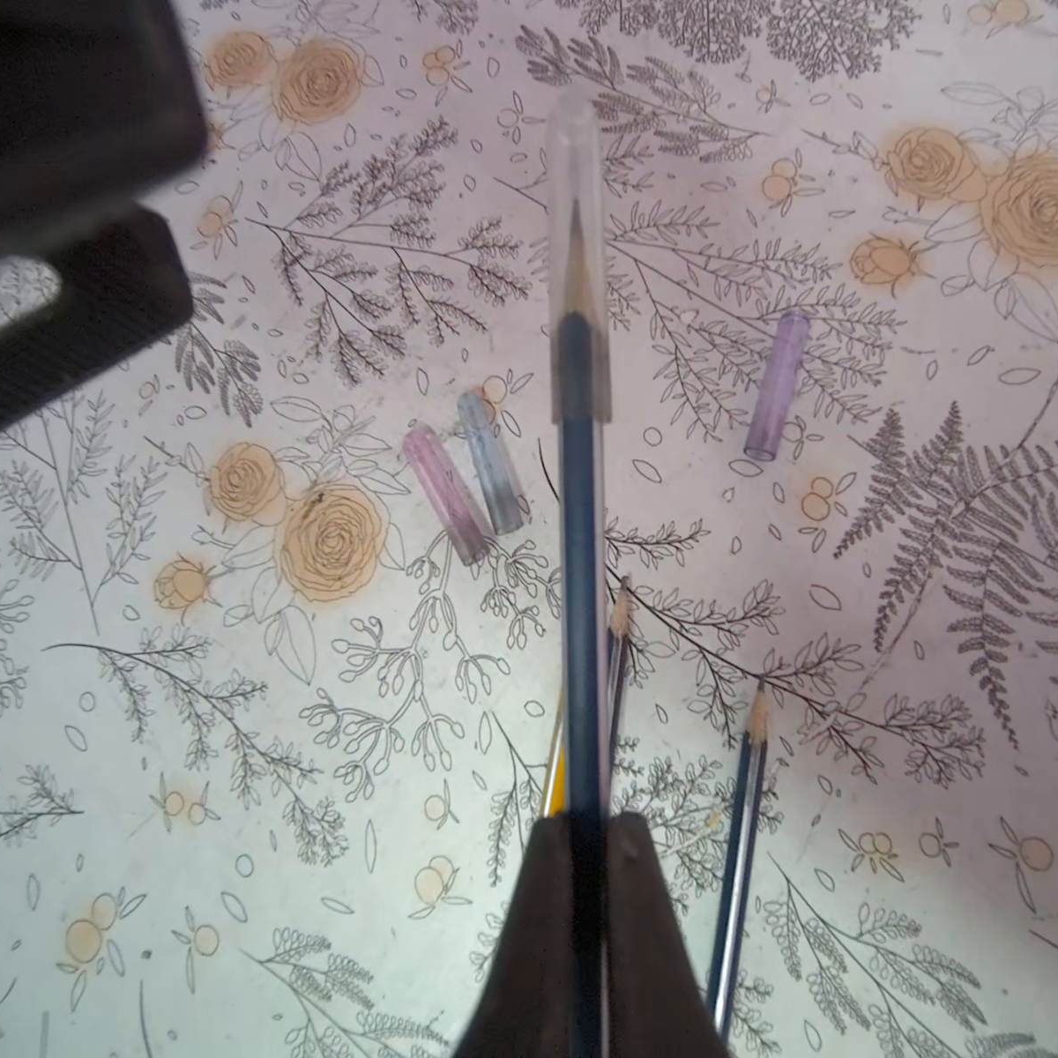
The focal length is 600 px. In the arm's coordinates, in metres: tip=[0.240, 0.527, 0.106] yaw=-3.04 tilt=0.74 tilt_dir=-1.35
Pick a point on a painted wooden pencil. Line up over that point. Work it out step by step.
Painted wooden pencil: at (751, 762)
Going straight down, the gripper lands at: (620, 783)
Error right in the image ≈ 0.038 m
Error up in the image ≈ 0.006 m
Image right, in the arm's axes = (cos(yaw), sin(yaw)) = (cos(-3.04), sin(-3.04)) = (-0.995, -0.101)
Image up, in the arm's axes = (-sin(yaw), cos(yaw)) = (0.101, -0.995)
Move = error right × image right + error up × image up = 0.038 × (-0.995, -0.101) + 0.006 × (0.101, -0.995) = (-0.037, -0.010) m
Target = tip + move = (0.240, 0.527) + (-0.037, -0.010) = (0.203, 0.517) m
Length of the move = √((-0.037)² + (-0.010)²) = 0.038 m
Lined up before moving (within 0.02 m)? 0.038 ≥ 0.02, so no
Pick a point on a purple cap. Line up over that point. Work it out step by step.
Purple cap: at (793, 328)
Going straight down, the gripper lands at: (620, 783)
Error right in the image ≈ 0.057 m
Error up in the image ≈ 0.130 m
Image right, in the arm's axes = (cos(yaw), sin(yaw)) = (cos(-3.04), sin(-3.04)) = (-0.995, -0.101)
Image up, in the arm's axes = (-sin(yaw), cos(yaw)) = (0.101, -0.995)
Move = error right × image right + error up × image up = 0.057 × (-0.995, -0.101) + 0.130 × (0.101, -0.995) = (-0.044, -0.135) m
Target = tip + move = (0.240, 0.527) + (-0.044, -0.135) = (0.196, 0.392) m
Length of the move = √((-0.044)² + (-0.135)²) = 0.142 m
Lined up before moving (within 0.02 m)? 0.142 ≥ 0.02, so no
